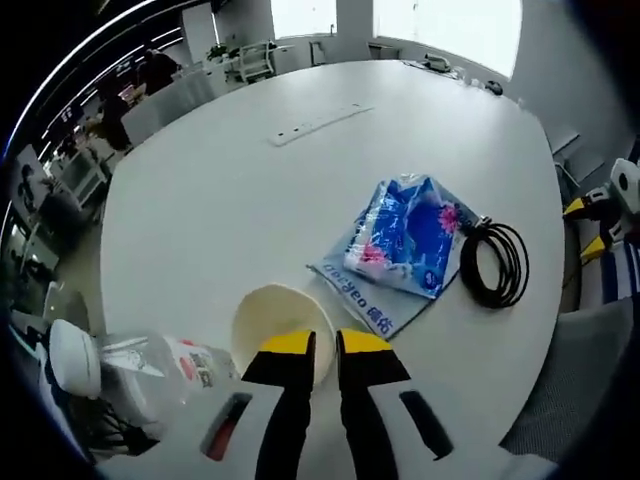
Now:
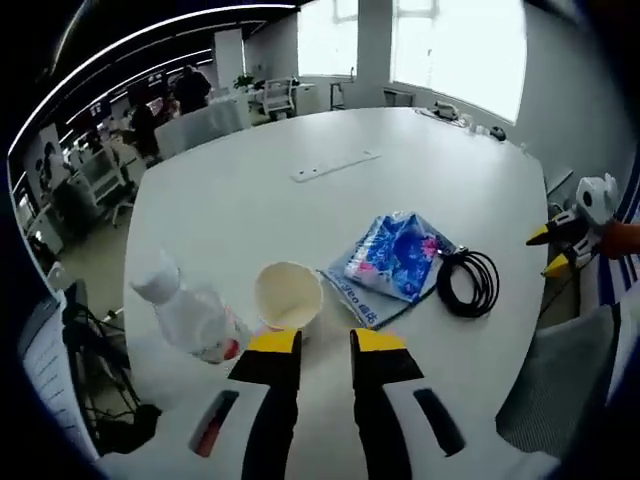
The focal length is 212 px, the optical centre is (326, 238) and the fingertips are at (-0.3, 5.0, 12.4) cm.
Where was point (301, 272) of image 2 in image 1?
[286, 293]
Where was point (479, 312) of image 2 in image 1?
[506, 300]
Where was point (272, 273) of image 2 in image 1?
[255, 298]
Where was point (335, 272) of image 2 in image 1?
[332, 264]
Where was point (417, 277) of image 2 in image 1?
[438, 262]
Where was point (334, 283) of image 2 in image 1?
[332, 282]
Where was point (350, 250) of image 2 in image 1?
[349, 231]
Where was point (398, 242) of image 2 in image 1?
[412, 216]
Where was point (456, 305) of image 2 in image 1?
[483, 294]
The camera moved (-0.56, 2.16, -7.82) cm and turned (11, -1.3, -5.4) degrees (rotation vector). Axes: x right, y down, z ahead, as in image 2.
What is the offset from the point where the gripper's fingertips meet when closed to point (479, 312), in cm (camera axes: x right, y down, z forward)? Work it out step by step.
In image 1: (506, 300)
Lens distortion: too large to triangulate
Estimated depth ≈ 23.2 cm
Right of the camera ≈ 22.1 cm
Down from the camera ≈ 10.7 cm
Offset = (right, down, depth) - fingertips = (22.1, 10.7, 23.2) - (-0.3, 5.0, 12.4) = (22.4, 5.7, 10.8) cm
If I closed now, would that point be between the fingertips? no
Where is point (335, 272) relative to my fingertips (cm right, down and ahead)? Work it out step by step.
In image 1: (332, 264)
Lens distortion: small
With the camera's turn undone = (332, 264) rotated by (-11, 1.3, 5.4) degrees = (333, 308)
Disparity in y = 308 - 272 = 36 px
Pixels from centre = 308 - 238 = 70 px
Depth = (focal length × move down - pixels from centre × move ahead) / disparity = (212 × 2.16 - 70 × (-7.82)) / 36 = (457.92 - (-547.4)) / 36 = 1005.32 / 36 = 27.9 cm
Right of the camera = (x - centre x) × depth / focal length = (335 - 326) × 27.9 / 212 = 1.2 cm
Down from the camera = (y - centre y) × depth / focal length = (272 - 238) × 27.9 / 212 = 4.5 cm
Offset = (right, down, depth) - fingertips = (1.2, 4.5, 27.9) - (-0.3, 5.0, 12.4) = (1.5, -0.5, 15.5) cm
If I closed now, would that point be between the fingertips? no
